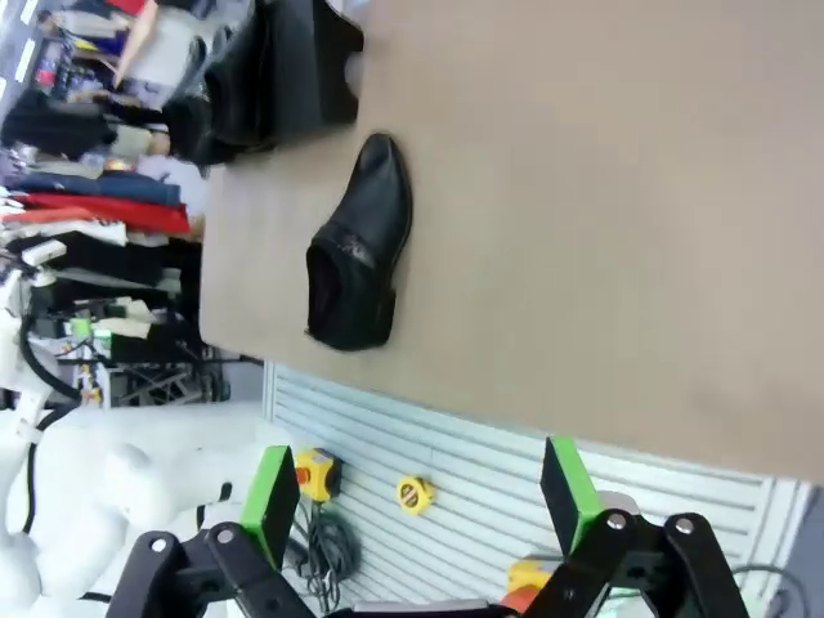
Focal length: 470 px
With y pointing up, when moving the mouse from the tape measure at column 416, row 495 to the shoe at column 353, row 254, is the vertical offset negative or positive?
=> positive
If both were moved onto an empty tray, which would take up less of its surface, the tape measure or the shoe?
=> the tape measure
Which of the tape measure or the shoe could be photographed in full against the smaller backdrop?
=> the tape measure
